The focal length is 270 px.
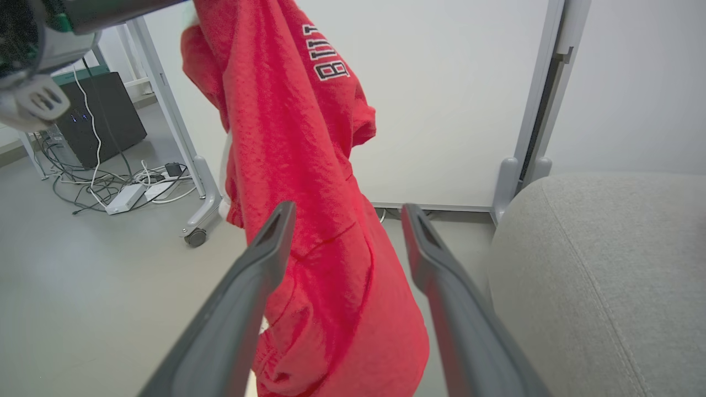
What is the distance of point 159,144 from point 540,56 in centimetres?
210.7

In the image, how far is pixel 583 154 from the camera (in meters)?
0.655

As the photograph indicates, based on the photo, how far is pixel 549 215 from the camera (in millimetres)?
374

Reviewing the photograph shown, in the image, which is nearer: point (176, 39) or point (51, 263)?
point (176, 39)

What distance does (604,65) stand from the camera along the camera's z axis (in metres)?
0.542

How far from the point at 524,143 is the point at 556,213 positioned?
0.376m

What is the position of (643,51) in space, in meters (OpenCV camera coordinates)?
(0.600, -0.299, 0.509)

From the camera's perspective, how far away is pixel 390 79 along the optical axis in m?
0.650

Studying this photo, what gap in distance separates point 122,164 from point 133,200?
0.602 m

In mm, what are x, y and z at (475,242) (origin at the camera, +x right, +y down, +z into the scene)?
(369, 136, 797)

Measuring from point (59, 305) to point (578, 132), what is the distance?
4.791ft

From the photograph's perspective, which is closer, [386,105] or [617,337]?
[617,337]

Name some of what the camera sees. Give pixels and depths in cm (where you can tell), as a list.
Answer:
- dark box (118, 118): 169.4 cm
- hanging garment (309, 165)

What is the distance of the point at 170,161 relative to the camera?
5.057 feet

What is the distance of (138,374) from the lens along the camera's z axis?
54.9cm

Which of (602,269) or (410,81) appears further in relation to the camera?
(410,81)

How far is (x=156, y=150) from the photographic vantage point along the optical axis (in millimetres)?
1715

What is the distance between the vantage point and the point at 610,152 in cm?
63.8
